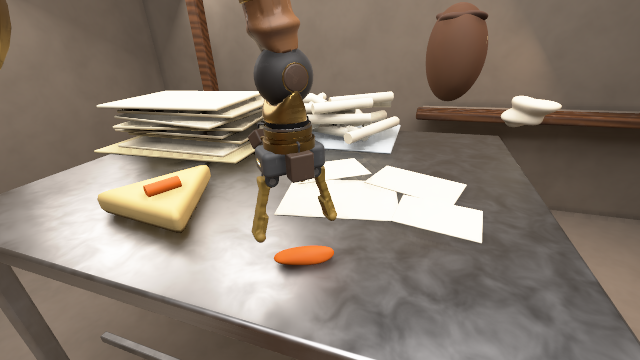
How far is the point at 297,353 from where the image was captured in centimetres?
36.0

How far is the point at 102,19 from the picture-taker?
206.6 cm

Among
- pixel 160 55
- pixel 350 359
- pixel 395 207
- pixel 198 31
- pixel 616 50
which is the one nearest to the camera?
pixel 350 359

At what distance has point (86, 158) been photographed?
2.065m

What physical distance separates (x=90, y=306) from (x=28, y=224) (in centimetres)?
102.0

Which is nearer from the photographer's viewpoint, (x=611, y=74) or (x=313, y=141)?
(x=313, y=141)

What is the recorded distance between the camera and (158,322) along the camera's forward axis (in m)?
1.276

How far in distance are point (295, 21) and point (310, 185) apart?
45.2 cm

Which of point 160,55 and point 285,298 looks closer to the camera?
point 285,298

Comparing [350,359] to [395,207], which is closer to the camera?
[350,359]

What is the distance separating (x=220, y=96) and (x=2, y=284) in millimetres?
788

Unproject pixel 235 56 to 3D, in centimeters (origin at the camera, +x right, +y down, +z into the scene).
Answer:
(-66.1, -96.6, 226.5)

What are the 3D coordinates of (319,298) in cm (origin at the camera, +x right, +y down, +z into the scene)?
(-0.1, 16.7, 40.8)

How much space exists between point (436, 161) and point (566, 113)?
127.0 centimetres

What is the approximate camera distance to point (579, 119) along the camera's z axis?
1495 mm

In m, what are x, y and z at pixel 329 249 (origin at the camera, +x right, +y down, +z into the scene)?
(0.016, 0.115, 0.479)

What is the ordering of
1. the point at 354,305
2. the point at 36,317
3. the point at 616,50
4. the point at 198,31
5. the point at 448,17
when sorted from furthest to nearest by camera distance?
the point at 198,31, the point at 616,50, the point at 36,317, the point at 448,17, the point at 354,305

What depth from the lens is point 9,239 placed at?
56.8 cm

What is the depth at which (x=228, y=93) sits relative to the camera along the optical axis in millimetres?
1117

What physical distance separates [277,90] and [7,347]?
1.707m

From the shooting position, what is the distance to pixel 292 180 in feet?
1.190

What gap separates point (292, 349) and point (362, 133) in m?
0.676

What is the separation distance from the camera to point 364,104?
3.273 feet
